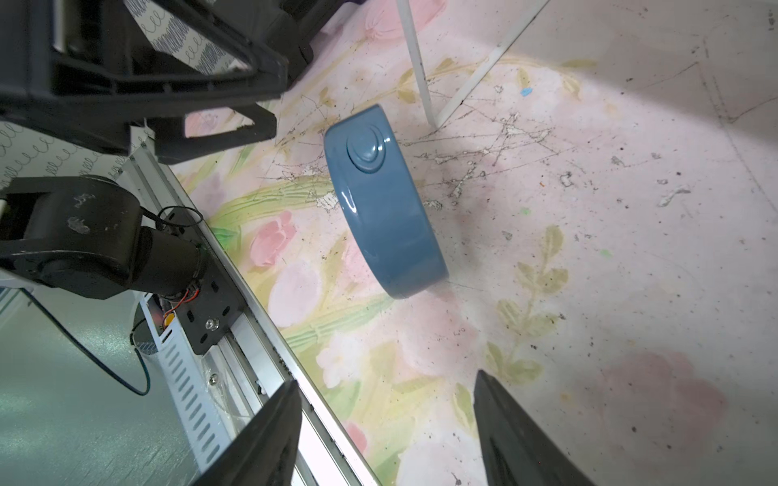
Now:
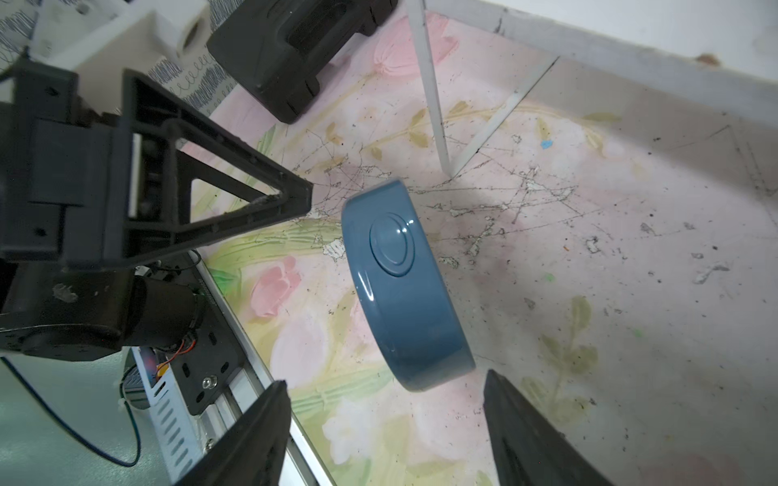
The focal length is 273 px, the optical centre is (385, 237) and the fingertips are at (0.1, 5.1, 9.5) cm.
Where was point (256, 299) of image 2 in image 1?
[255, 251]
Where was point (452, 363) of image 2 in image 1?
[428, 271]
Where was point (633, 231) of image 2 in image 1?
[605, 164]
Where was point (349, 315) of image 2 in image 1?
[341, 258]
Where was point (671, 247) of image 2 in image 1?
[638, 176]
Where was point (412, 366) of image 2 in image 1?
[392, 269]
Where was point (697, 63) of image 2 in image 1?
out of view
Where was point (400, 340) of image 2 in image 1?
[379, 243]
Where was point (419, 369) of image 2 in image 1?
[398, 273]
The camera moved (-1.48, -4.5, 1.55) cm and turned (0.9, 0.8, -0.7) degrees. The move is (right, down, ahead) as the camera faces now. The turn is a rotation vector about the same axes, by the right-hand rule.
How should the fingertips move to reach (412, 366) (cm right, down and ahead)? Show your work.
Same point in image 1: (392, 269)
Lens distortion: small
Without the rotation = (392, 269) rotated by (-0.9, -0.8, 0.7) degrees = (388, 273)
Parallax in y = 273 − 366 = -93 px
Pixels from centre = 273 − 237 = 36 px
Depth = (focal length × move down − pixels from centre × move ahead) / parallax = (273 × (-4.5) − 36 × 1.55) / (-93) = (-1228.5 − 55.8) / (-93) = -1284.3 / (-93) = 13.8 cm
Right of the camera ≈ 1.4 cm
Down from the camera ≈ 6.1 cm
From the fingertips = (right, down, depth) − fingertips = (1.4, 6.1, 13.8) − (0.1, 5.1, 9.5) = (1.3, 1.0, 4.3) cm
Between the fingers? no
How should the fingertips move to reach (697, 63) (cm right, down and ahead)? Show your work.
Same point in image 1: out of view, so can't triangulate
Estimated depth ≈ 7.5 cm
Right of the camera ≈ 8.7 cm
Down from the camera ≈ -4.5 cm
From the fingertips = (right, down, depth) − fingertips = (8.7, -4.5, 7.5) − (0.1, 5.1, 9.5) = (8.6, -9.6, -2.0) cm
Between the fingers? no
